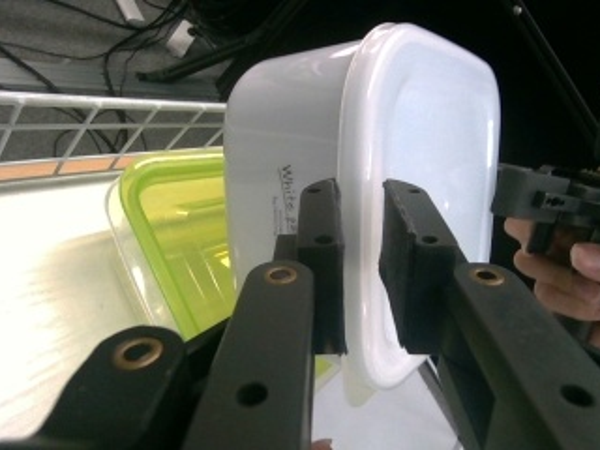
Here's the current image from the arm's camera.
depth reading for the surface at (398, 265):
3.4 inches
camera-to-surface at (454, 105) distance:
6.4 inches
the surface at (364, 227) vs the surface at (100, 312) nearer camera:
The surface at (364, 227)
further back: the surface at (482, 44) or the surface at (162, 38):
The surface at (162, 38)
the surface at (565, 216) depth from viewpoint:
7.6 inches
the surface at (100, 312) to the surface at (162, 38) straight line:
63.0 inches
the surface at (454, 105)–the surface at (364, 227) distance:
3.6 inches
